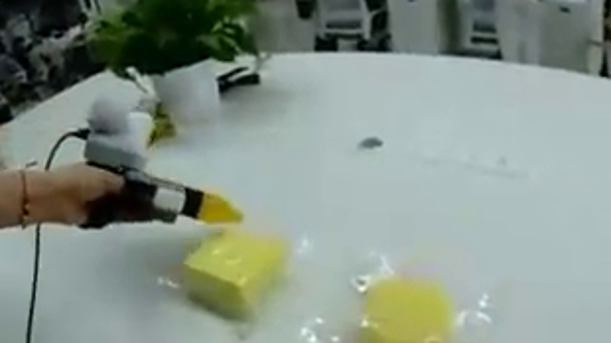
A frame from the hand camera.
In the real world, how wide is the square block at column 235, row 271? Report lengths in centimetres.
9.4
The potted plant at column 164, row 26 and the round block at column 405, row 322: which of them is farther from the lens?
potted plant
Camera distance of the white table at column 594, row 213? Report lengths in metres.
0.407
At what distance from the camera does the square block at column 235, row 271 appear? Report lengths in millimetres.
393
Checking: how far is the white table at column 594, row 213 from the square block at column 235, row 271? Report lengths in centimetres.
43.1
